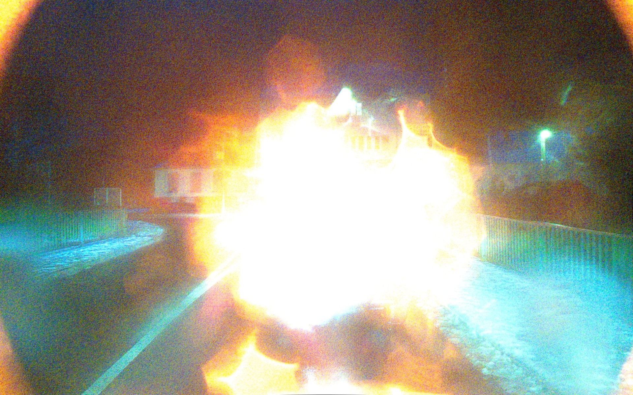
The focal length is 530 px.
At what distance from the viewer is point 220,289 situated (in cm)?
832

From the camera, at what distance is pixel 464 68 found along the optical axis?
45.9 ft

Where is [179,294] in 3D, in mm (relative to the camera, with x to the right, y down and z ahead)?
(-2113, 1426, 7904)

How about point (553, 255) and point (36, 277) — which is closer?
point (553, 255)

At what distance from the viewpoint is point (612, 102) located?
11027 millimetres

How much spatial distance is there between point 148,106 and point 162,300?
6480cm

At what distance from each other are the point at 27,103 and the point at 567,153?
21.2 meters

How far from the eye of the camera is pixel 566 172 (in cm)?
1332

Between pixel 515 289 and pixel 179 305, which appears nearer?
pixel 179 305

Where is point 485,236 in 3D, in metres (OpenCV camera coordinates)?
(3.46, 0.86, 11.28)

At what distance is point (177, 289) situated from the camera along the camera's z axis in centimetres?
839

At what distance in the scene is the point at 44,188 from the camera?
24.0m

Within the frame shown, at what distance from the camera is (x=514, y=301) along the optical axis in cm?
688

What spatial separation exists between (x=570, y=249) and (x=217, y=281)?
5550 millimetres

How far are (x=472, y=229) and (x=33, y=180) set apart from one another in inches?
856

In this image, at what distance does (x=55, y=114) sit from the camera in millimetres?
63081

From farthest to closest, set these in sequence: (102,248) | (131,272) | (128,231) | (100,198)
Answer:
1. (128,231)
2. (100,198)
3. (102,248)
4. (131,272)

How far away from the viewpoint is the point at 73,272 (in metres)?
10.6

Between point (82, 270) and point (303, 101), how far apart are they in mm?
41418

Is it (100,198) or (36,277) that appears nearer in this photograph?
(36,277)

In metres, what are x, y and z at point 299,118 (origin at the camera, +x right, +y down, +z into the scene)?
(-2.14, -6.98, 51.02)

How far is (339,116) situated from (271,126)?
260 inches

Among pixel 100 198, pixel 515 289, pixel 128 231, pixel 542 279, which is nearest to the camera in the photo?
pixel 515 289
